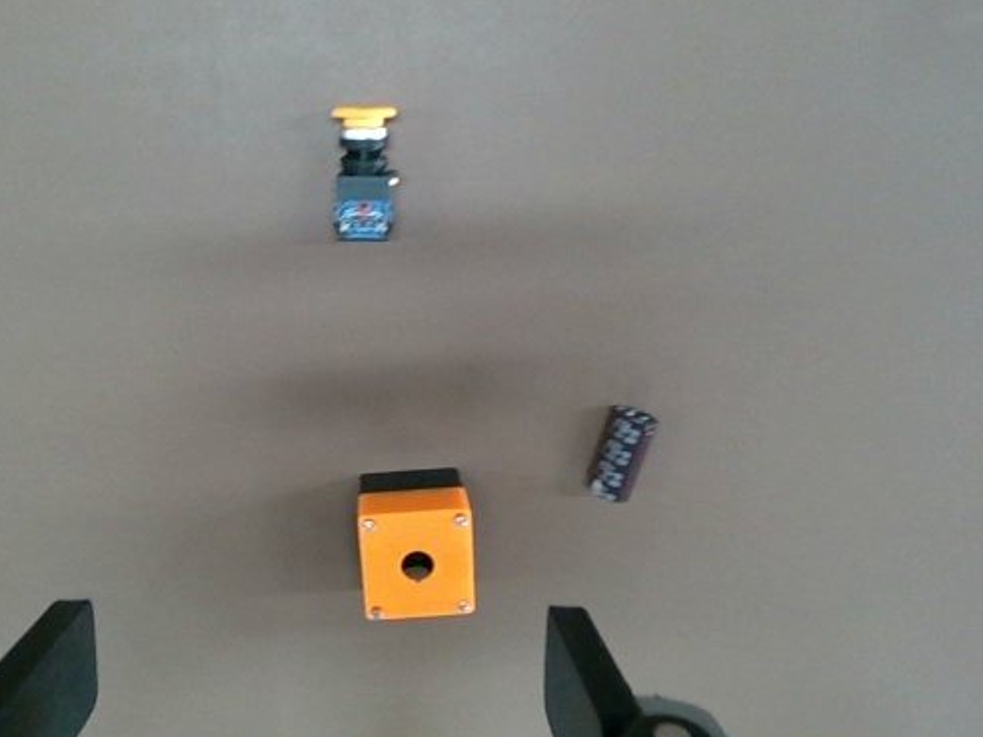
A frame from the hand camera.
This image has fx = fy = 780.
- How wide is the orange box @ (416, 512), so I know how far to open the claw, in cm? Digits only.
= 7.4
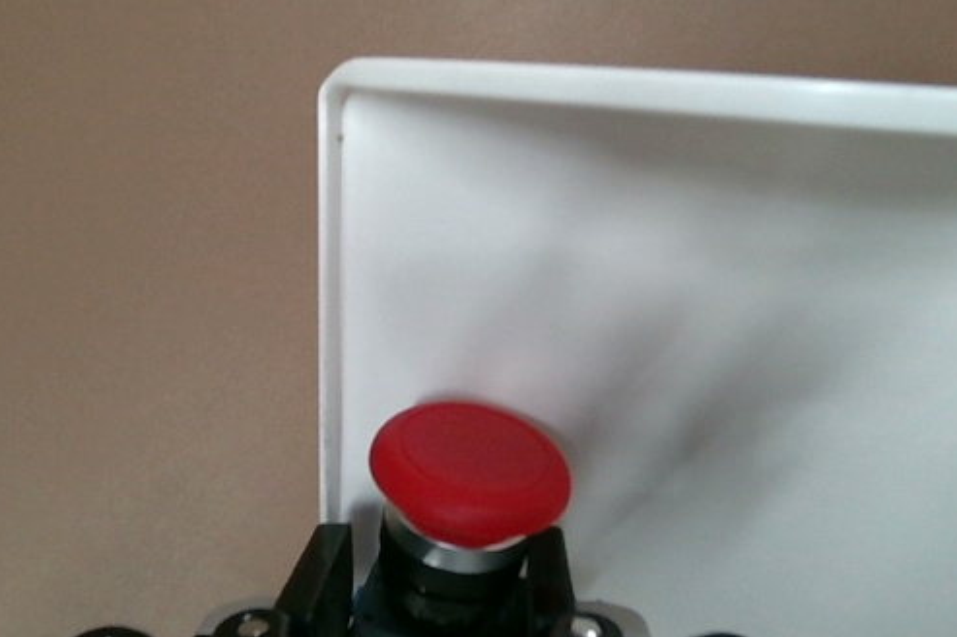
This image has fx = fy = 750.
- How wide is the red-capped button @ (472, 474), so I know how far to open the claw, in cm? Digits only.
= 3.5
